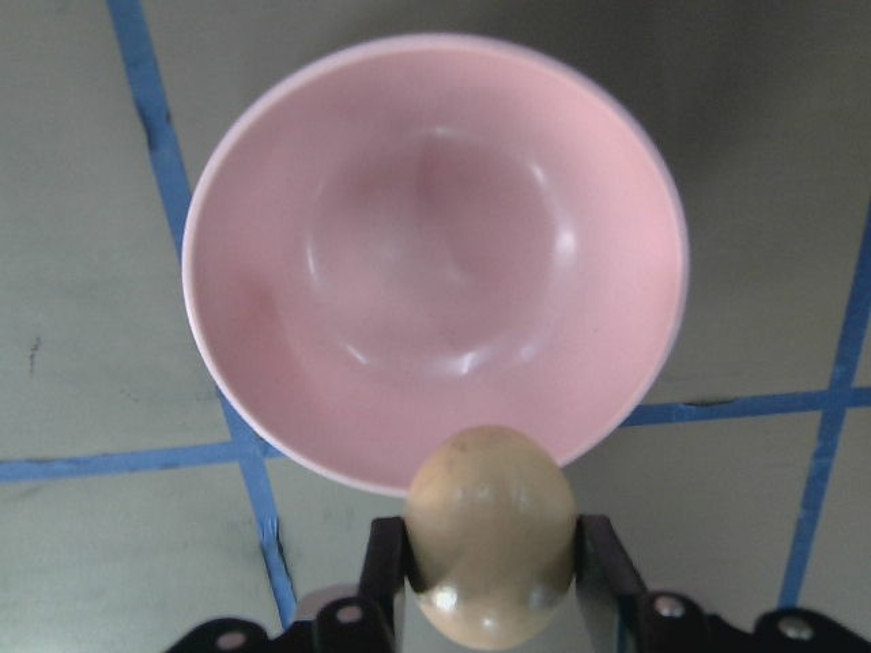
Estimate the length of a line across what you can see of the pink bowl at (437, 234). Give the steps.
True size ≈ 14.8 cm
Edges: (186, 305), (681, 212)
Apparent size = √((681 − 186)² + (305 − 212)²) = 504 px
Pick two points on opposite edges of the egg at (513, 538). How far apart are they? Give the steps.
True size ≈ 3.8 cm
Edges: (410, 538), (573, 538)
Apparent size = 573 − 410 = 163 px
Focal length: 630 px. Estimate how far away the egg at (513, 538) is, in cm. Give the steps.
Depth = focal length × true size / apparent size = 630 × 3.8 / 163 = 14.7 cm
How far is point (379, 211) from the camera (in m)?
0.233
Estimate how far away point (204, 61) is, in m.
0.218
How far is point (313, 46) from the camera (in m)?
0.216
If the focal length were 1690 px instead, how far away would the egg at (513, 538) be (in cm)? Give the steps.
Depth = focal length × true size / apparent size = 1690 × 3.8 / 163 = 39.4 cm
